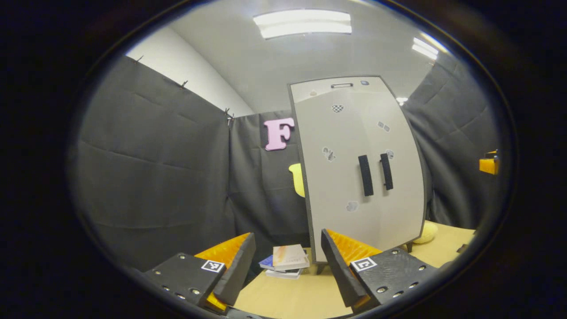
(1) How far does pixel [223, 144] lie from the point of view of this shot?
Solution: 117.2 cm
(2) Which of the two, pixel [260, 103] or pixel [397, 148], is further from the camera?
Solution: pixel [260, 103]
(3) Pixel [285, 260] is how far from the camera?
Solution: 58.2 cm
(4) Estimate depth: pixel [300, 179].
Solution: 102.4 cm
(5) At what distance from the camera does pixel [299, 142] appear?
Solution: 59.2 cm
(6) Range to pixel [386, 97]?
Solution: 50.2 cm
(7) What's the length of the vector from pixel [285, 260] to pixel [223, 144]?
Solution: 110.9 cm
